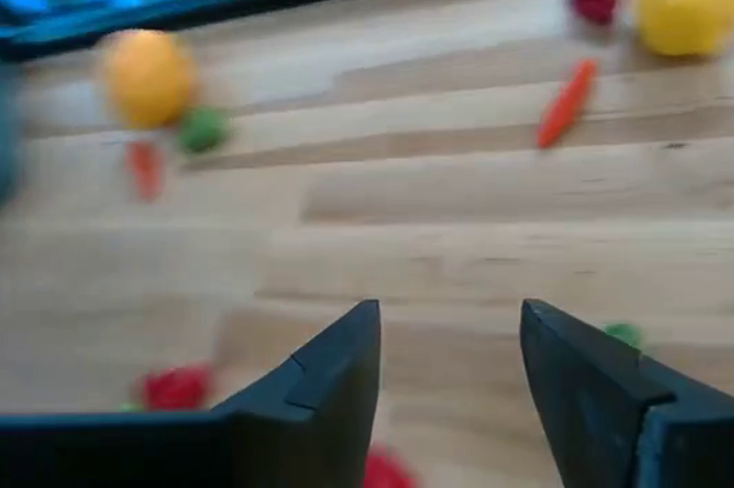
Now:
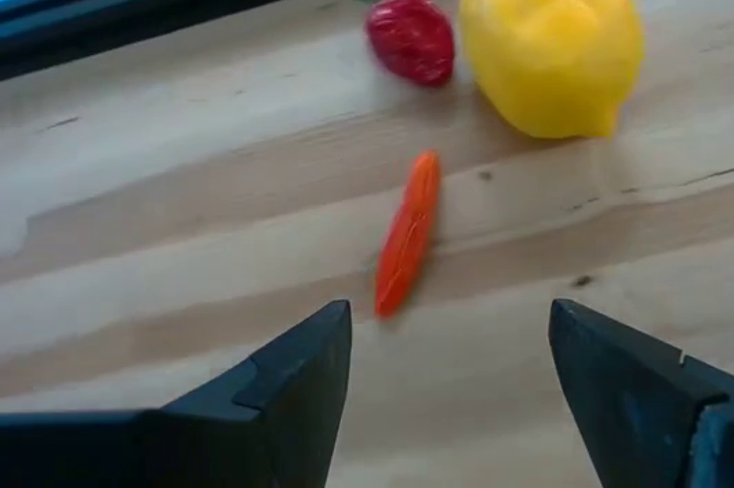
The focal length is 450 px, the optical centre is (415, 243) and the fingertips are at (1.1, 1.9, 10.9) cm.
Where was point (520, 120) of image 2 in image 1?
[654, 41]
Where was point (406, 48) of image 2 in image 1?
out of view
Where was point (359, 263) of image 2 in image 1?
[532, 119]
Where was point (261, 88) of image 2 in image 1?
[488, 16]
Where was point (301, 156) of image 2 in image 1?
[506, 56]
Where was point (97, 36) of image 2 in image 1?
out of view
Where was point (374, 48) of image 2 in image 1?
out of view
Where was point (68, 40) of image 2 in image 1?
out of view
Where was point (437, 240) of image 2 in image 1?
[585, 112]
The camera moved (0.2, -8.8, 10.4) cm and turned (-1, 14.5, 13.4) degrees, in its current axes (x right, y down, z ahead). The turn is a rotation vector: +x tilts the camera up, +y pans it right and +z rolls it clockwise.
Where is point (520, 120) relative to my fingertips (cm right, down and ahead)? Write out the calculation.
Same point in image 1: (654, 41)
Lens distortion: small
Corrected for the turn = (654, 41) rotated by (1, -14.5, -13.4) degrees = (477, 14)
Parallax in y = 14 - 120 = -106 px
Pixels from centre = 14 - 243 = -229 px
Depth = (focal length * move down - pixels from centre * move ahead) / parallax = (450 * (-8.8) - (-229) * 10.4) / (-106) = (-3960 - (-2381.6)) / (-106) = -1578.4 / (-106) = 14.9 cm
Right of the camera = (x - centre x) * depth / focal length = (520 - 415) * 14.9 / 450 = 3.5 cm
Down from the camera = (y - centre y) * depth / focal length = (120 - 243) * 14.9 / 450 = -4.1 cm
Offset = (right, down, depth) - fingertips = (3.5, -4.1, 14.9) - (1.1, 1.9, 10.9) = (2.4, -6.0, 4.0) cm
Would the fingertips close on that exact spot? no
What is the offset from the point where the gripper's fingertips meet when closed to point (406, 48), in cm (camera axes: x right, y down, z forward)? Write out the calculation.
Same point in image 1: out of view, so can't triangulate
Depth ~ 16.4 cm
Right of the camera = (x - centre x) * depth / focal length = (406 - 415) * 16.4 / 450 = -0.3 cm
Down from the camera = (y - centre y) * depth / focal length = (48 - 243) * 16.4 / 450 = -7.1 cm
Offset = (right, down, depth) - fingertips = (-0.3, -7.1, 16.4) - (1.1, 1.9, 10.9) = (-1.4, -9.0, 5.5) cm
Would the fingertips close on that exact spot? no
